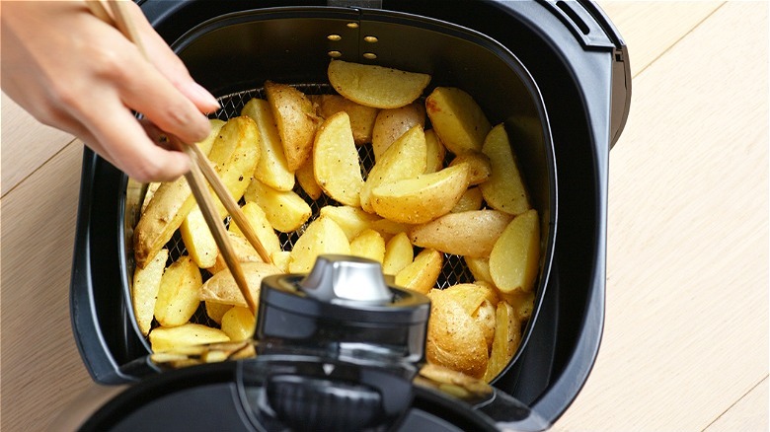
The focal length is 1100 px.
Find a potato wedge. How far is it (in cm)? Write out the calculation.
Pixel: (462, 233)
Opposite edges: (410, 239), (507, 225)
Apparent size = √((507 − 410)² + (239 − 225)²) = 98 px
Physical size ≈ 5.0 cm
Distance = focal length × physical size / apparent size = 1100 × 5.0 / 98 = 56.1 cm
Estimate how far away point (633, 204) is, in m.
0.626
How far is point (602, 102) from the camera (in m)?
0.517
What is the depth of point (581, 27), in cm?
52.9
